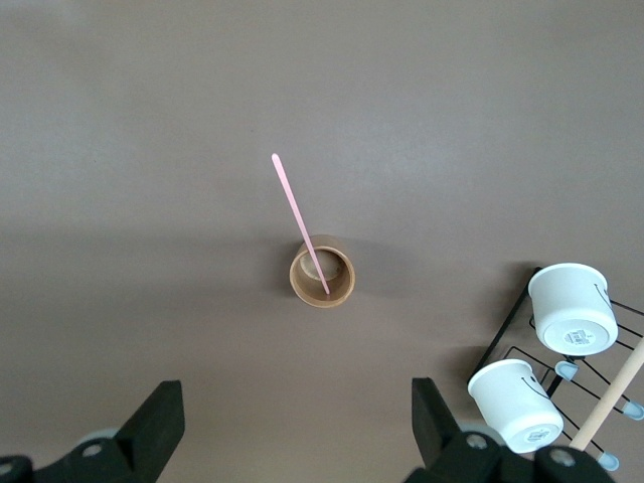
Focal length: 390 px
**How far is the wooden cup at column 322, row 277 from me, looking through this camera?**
It's roughly 580 millimeters from the lens.

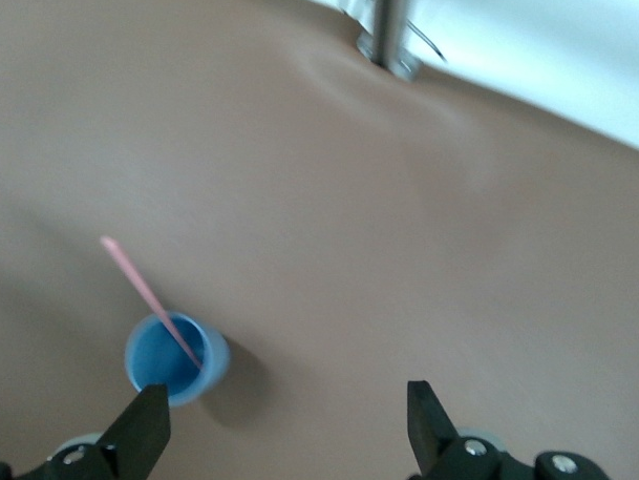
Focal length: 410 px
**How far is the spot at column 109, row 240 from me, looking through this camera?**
It's roughly 503 millimeters from the lens.

